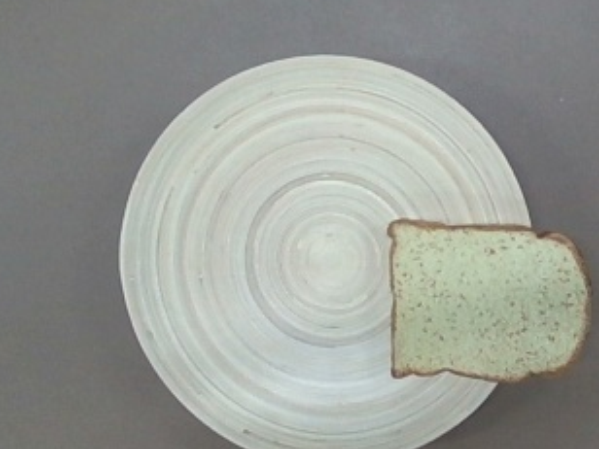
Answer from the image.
From this vantage point, how far off is point x=74, y=446 (cm)? Just the number.
62.7

Not the pixel distance, the real one: how far is point x=422, y=47 from point x=90, y=138 (cm)? Just the number.
26.0

Camera-to-point x=220, y=304 range (cm)? Just the number.
58.3

What distance separates point x=90, y=138 from the camera (cm)? Just the number.
60.1

